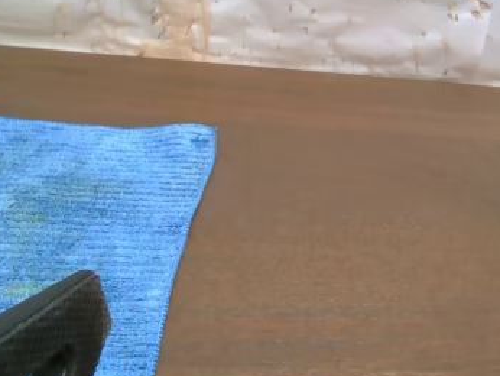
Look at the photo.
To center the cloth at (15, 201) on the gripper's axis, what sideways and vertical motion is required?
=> Left 239 mm, down 129 mm.
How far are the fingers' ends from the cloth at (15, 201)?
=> About 335 mm.
